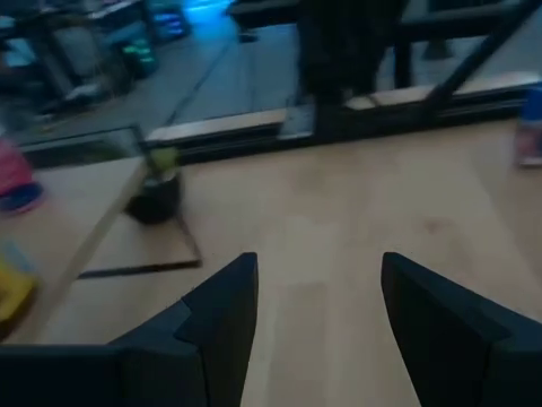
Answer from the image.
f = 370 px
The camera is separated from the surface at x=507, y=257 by 0.333 meters.
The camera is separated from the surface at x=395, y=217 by 0.413 meters.
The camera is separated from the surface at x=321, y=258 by 0.389 meters.
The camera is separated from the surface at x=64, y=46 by 4.044 meters.
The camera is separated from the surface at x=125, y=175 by 0.318 meters.
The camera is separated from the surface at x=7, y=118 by 4.178 meters.
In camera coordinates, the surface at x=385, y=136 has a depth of 0.565 meters.
